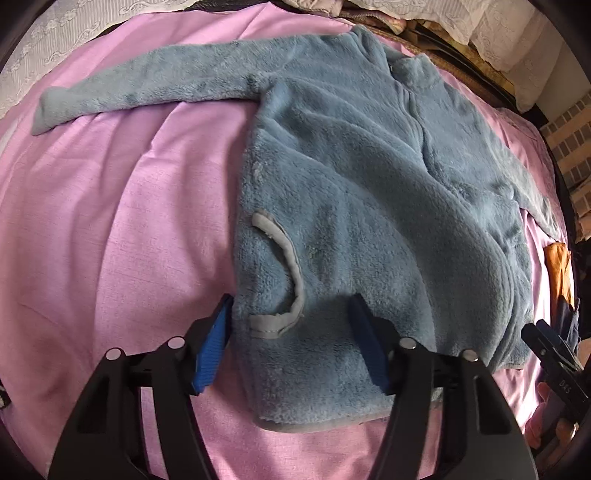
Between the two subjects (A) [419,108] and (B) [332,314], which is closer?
(B) [332,314]

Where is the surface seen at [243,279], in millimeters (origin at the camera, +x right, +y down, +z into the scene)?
(-25, 19, 114)

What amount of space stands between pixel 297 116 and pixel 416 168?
0.328 ft

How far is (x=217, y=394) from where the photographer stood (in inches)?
4.04

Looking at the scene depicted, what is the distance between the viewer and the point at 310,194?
0.133m

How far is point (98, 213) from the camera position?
0.121 m

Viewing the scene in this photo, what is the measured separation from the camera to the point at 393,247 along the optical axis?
133 mm

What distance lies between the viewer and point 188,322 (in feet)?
0.376

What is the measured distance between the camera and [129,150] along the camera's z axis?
0.469 ft

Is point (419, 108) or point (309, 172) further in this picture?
point (419, 108)

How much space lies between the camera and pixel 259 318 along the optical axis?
104mm

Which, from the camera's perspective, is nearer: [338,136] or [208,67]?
[338,136]

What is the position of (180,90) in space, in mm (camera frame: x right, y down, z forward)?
(-110, -149, 166)

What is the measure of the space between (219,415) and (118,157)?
0.205 metres

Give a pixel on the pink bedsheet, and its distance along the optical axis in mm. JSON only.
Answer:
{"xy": [110, 221], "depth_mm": 122}

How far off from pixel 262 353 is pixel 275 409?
0.096ft

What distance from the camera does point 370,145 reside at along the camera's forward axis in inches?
5.89

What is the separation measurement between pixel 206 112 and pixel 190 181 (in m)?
0.079

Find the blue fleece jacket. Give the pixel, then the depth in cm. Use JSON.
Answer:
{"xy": [369, 185], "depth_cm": 14.8}
